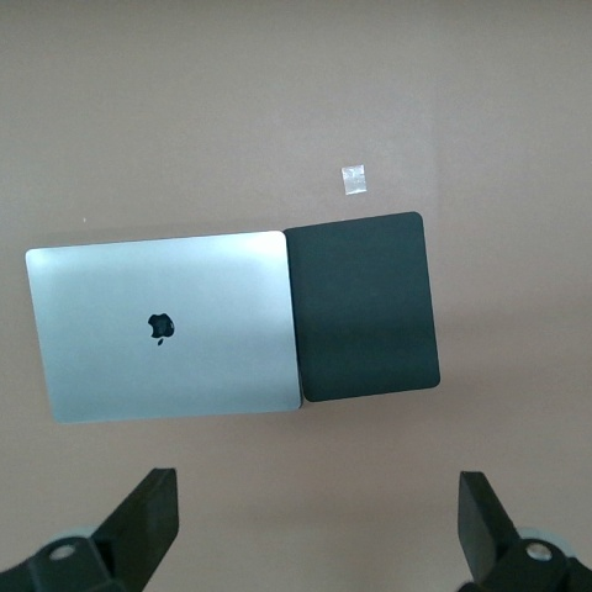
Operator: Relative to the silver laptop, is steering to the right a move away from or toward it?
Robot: away from
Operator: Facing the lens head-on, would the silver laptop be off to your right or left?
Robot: right
